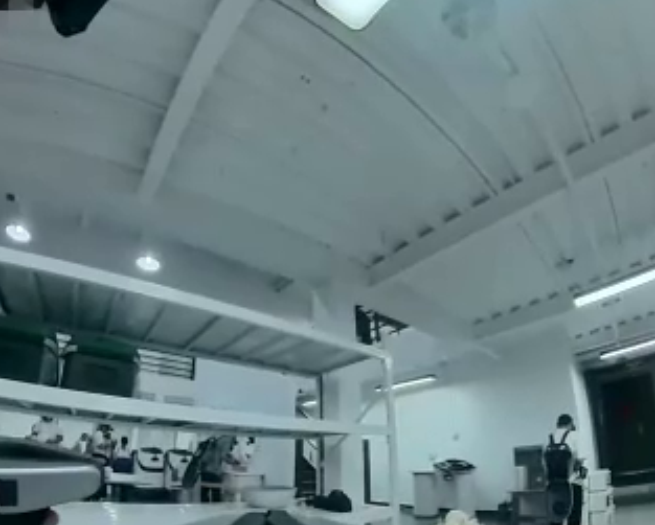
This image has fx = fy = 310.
Estimate the camera's range to the point at column 210, row 195. I need it in m.
2.10 m

Taking the point at column 197, row 139 as the closer one, how much farther is the point at column 511, row 247 in m?
1.00 m

How far is the point at column 210, row 195 located from the point at column 511, row 247 in m?
2.48 m

Where along the depth axis is the point at column 208, row 185, counting from the camera in m?
2.02 m

Tell me the distance from the camera to the point at column 296, row 352. I need it in m.
1.69 m

Based on this photo, what's the distance between the point at column 208, row 185 and the point at column 32, row 109 in m?
1.14 m

What is the true 3D distance from the point at column 296, row 352 to the point at column 463, row 498 in m?
4.17 m

